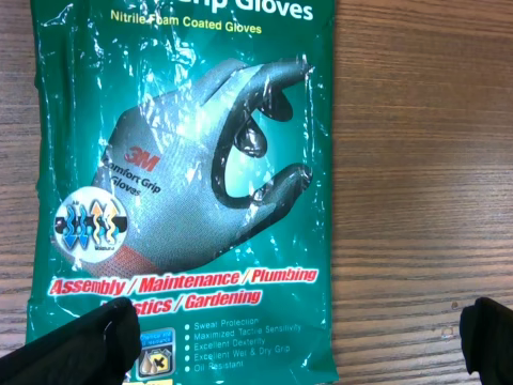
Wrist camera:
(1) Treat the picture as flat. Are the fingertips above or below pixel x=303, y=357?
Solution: above
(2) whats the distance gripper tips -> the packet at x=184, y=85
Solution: roughly 4 inches
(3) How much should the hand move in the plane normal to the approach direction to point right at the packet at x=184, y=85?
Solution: 2 inches to the left and 2 inches up
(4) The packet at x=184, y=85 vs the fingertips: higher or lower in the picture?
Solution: higher
